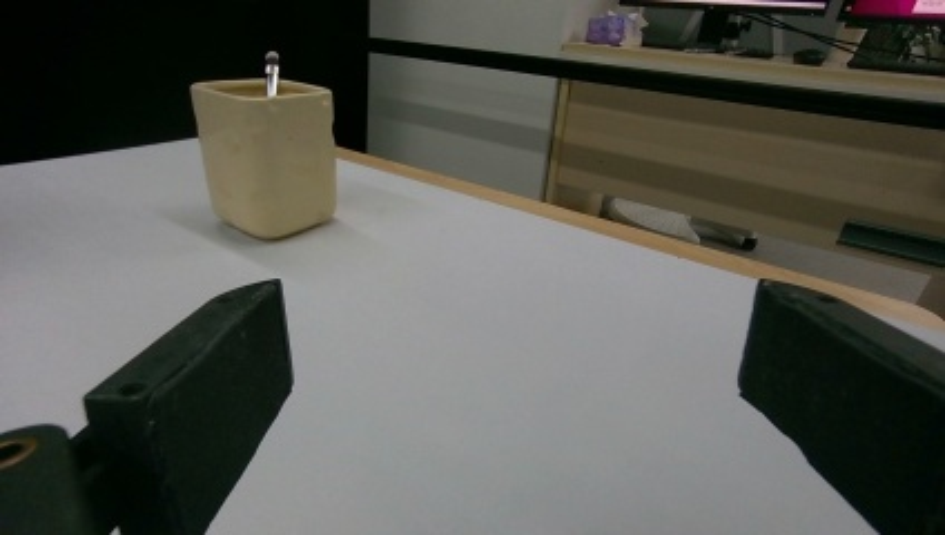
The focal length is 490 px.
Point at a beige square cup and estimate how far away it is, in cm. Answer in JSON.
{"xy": [266, 139], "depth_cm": 33.9}
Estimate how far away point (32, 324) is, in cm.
26.4
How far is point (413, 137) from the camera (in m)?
1.779
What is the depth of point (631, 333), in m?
0.298
